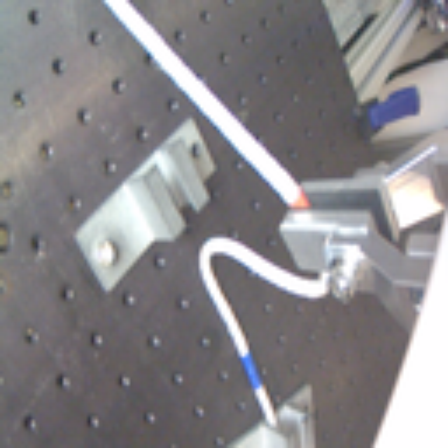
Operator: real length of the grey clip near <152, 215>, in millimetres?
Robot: 89
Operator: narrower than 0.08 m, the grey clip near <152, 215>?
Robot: yes
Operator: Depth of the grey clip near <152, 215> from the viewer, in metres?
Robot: 0.195
